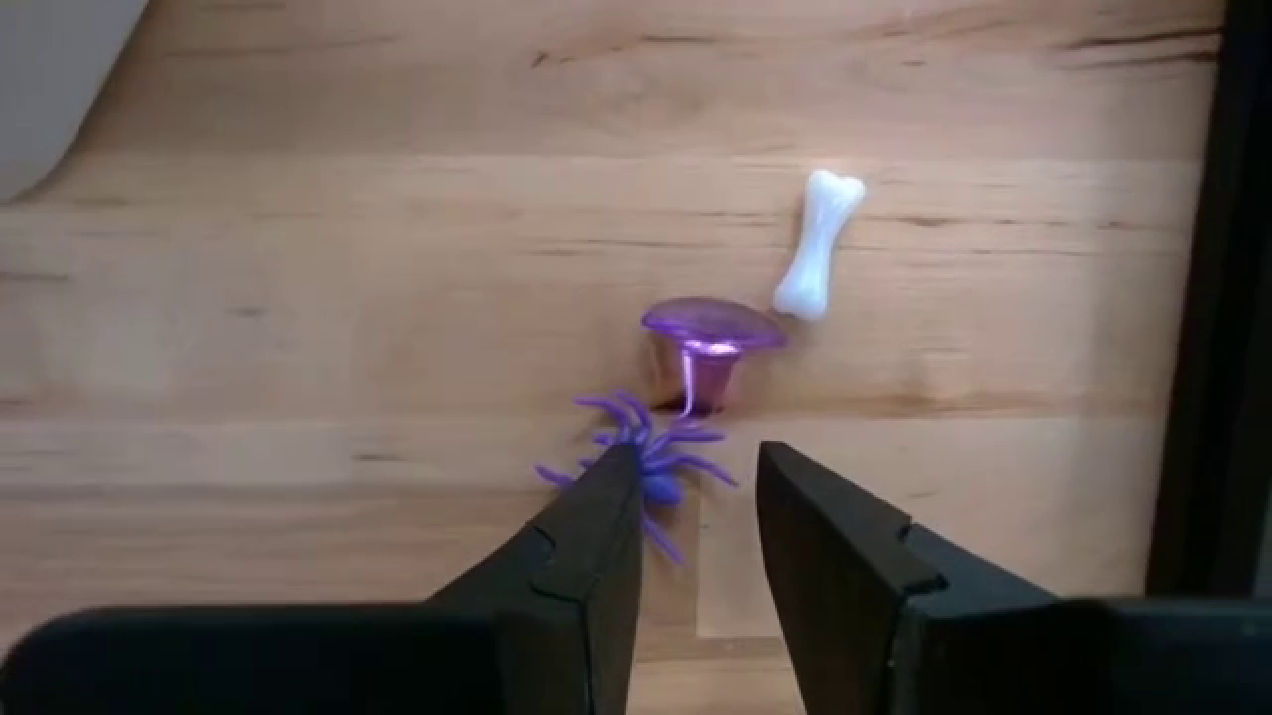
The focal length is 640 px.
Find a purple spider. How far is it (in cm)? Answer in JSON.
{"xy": [660, 485], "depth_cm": 11.6}
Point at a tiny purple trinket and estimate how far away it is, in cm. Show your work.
Location: (712, 328)
Endpoints: (680, 359), (773, 320)
Apparent span = sqrt((773 - 680)^2 + (359 - 320)^2) = 101 px
True span: about 1.7 cm
Distance from the camera = focal length * true span / apparent span = 640 * 1.7 / 101 = 10.8 cm
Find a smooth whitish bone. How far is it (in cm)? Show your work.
Location: (837, 191)
Endpoints: (794, 314), (839, 177)
Apparent span = sqrt((839 - 794)^2 + (314 - 177)^2) = 144 px
True span: about 2.4 cm
Distance from the camera = focal length * true span / apparent span = 640 * 2.4 / 144 = 10.7 cm
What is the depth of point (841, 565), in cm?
7.0
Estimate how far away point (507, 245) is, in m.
0.110
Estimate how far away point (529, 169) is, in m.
0.108
